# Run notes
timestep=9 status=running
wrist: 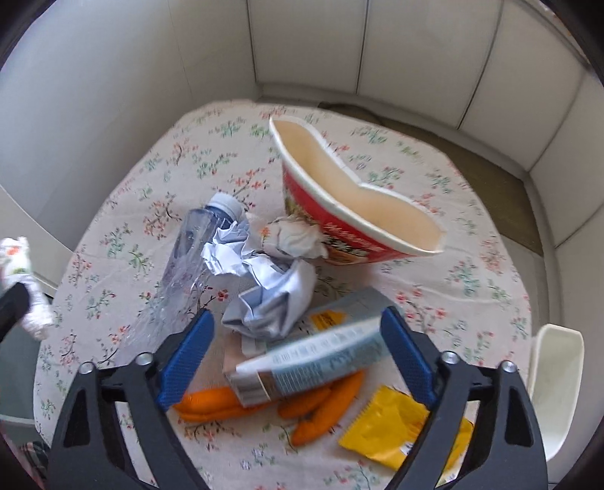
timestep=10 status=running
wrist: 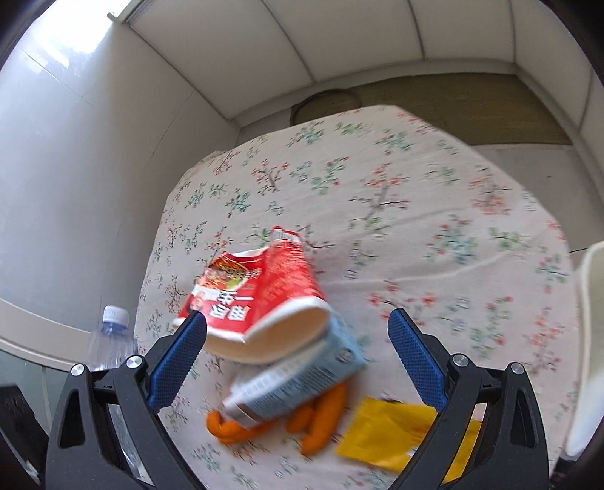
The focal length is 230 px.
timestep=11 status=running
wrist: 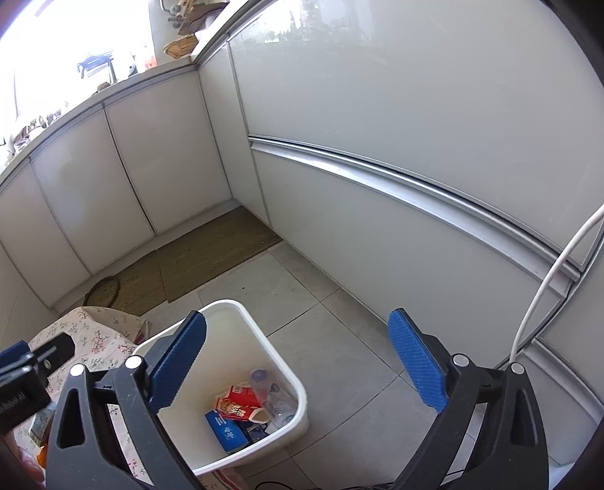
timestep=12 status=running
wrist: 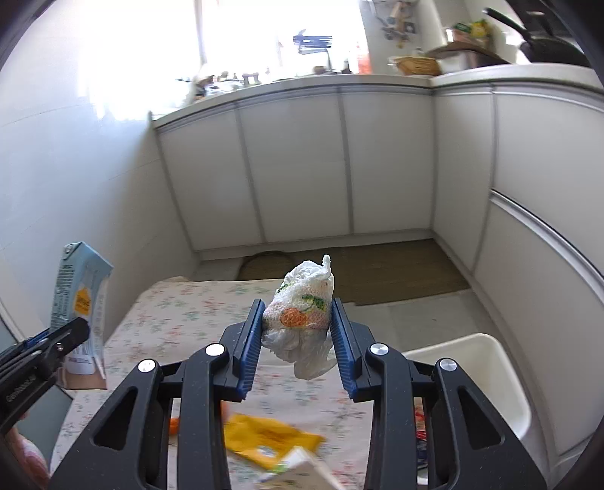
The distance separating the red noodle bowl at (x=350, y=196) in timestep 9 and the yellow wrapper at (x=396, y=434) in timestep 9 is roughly 18.4 cm.
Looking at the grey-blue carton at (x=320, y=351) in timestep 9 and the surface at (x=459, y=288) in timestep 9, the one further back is the surface at (x=459, y=288) in timestep 9.
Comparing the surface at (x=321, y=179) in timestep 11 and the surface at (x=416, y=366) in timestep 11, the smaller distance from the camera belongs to the surface at (x=416, y=366) in timestep 11.
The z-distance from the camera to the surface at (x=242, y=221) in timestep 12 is 103.0 cm.
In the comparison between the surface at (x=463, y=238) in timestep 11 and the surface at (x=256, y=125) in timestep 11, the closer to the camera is the surface at (x=463, y=238) in timestep 11.
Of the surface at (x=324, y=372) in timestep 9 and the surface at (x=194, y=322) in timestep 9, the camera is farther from the surface at (x=324, y=372) in timestep 9.
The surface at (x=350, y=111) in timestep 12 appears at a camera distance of 76.0 cm.
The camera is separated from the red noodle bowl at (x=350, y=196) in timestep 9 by 12.9 cm.
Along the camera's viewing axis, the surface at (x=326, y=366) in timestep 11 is 48.7 cm out.
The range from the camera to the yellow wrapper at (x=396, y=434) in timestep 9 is 12.9 cm.
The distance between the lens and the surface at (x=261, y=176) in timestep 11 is 64.2 cm.
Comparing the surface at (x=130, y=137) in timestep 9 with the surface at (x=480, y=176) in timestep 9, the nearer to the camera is the surface at (x=130, y=137) in timestep 9.
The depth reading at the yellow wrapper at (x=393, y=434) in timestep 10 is 12.2 cm.
